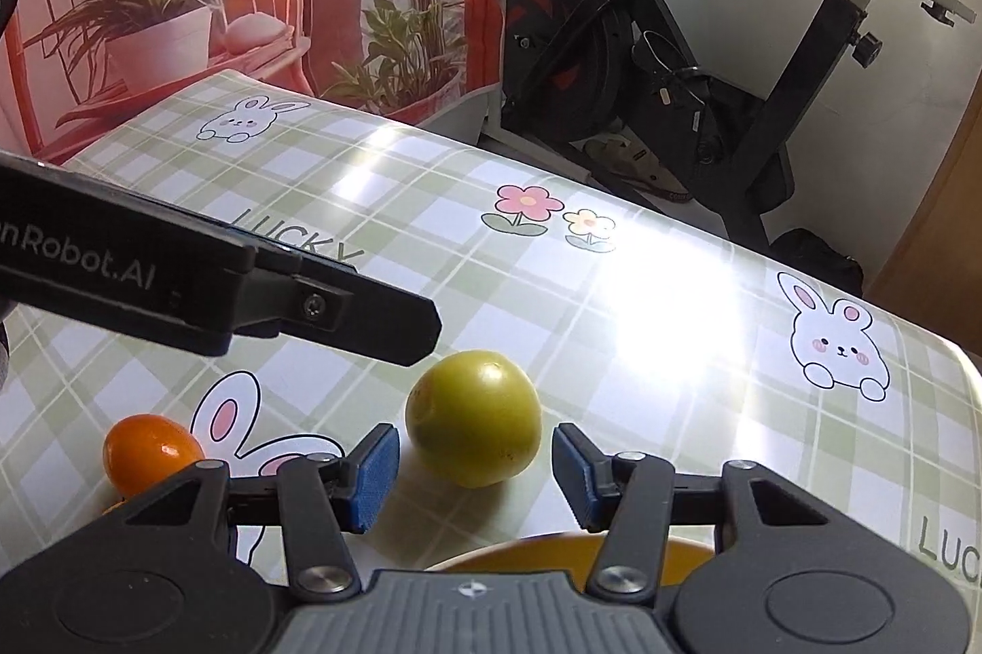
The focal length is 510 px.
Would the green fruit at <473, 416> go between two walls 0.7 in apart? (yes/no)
No.
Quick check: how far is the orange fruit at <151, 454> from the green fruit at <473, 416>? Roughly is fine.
4 in.
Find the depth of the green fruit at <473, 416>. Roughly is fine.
6 in.
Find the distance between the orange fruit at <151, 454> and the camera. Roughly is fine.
6 in.
